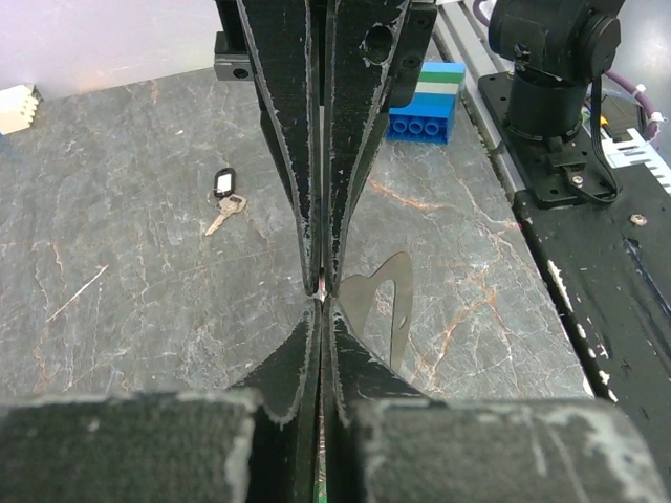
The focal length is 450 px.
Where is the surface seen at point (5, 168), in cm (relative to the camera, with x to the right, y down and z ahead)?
(-41.0, -10.4, 55.3)

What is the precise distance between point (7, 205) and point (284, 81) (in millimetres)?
522

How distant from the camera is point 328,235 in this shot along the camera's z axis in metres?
0.141

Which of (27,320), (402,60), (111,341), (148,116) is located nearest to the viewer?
(402,60)

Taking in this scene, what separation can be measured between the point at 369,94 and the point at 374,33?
0.051 ft

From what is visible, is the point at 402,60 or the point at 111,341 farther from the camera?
the point at 111,341

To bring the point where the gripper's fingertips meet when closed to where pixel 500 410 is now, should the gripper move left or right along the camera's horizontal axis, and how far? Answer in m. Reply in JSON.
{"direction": "right", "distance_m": 0.016}

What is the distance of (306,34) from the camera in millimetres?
119

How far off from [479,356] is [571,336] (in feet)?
0.220

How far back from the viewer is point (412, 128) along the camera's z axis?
45.2 cm

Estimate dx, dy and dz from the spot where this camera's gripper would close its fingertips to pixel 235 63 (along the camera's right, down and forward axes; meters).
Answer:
(-0.034, -0.091, 0.023)

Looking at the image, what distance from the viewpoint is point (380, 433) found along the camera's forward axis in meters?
0.032

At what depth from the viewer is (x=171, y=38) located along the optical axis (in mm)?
640

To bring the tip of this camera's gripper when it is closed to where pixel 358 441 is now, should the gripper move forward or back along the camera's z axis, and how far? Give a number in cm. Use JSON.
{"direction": "back", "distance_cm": 10.8}

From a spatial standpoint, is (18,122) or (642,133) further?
(18,122)

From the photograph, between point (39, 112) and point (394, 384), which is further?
point (39, 112)

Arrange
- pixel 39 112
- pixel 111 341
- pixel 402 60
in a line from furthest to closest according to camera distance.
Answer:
pixel 39 112 → pixel 111 341 → pixel 402 60

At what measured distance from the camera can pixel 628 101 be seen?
0.444m

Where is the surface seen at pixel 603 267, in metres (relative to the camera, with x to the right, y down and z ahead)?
(0.198, 0.012, 0.336)

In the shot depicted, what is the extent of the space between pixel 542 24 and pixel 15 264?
1.678 ft

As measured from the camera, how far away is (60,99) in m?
0.646

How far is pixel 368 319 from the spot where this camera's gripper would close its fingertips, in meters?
0.195

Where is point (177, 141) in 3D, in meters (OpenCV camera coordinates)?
(-0.185, -0.128, 0.529)

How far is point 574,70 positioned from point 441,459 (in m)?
0.387

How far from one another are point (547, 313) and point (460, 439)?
0.323 meters

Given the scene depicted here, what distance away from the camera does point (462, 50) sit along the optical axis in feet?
1.809

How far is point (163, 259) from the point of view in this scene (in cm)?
41.2
